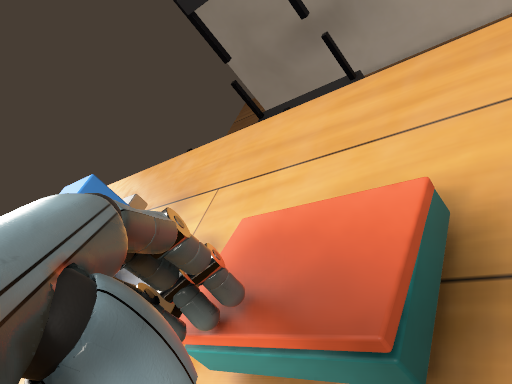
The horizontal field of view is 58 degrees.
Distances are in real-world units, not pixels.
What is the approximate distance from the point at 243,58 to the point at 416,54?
1069 mm

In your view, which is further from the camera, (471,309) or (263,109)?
(263,109)

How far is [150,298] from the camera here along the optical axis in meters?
0.234

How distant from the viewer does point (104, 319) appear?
0.099 m

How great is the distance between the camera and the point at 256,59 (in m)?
2.956

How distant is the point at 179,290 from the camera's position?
23.7cm

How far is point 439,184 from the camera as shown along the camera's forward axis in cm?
29.1

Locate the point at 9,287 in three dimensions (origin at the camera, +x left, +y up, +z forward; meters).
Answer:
(0.044, -0.017, 0.083)

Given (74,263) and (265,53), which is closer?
(74,263)

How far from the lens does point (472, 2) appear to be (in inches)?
88.09

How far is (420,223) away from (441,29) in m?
2.491

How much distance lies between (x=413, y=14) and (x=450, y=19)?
0.599 ft

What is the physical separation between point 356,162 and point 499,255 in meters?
0.153

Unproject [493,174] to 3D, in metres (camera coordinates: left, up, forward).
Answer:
(-0.138, 0.010, 0.268)

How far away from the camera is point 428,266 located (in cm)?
21.7

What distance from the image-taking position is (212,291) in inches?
9.22

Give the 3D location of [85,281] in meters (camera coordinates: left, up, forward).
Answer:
(0.039, -0.020, 0.105)

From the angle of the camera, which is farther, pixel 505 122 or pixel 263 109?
pixel 263 109

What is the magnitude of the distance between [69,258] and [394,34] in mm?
2666

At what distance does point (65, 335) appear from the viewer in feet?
0.313

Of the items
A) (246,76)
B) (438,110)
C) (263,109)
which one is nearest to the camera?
(438,110)

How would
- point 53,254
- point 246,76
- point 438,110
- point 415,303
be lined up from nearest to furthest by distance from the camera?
point 53,254, point 415,303, point 438,110, point 246,76

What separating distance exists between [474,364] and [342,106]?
0.962ft
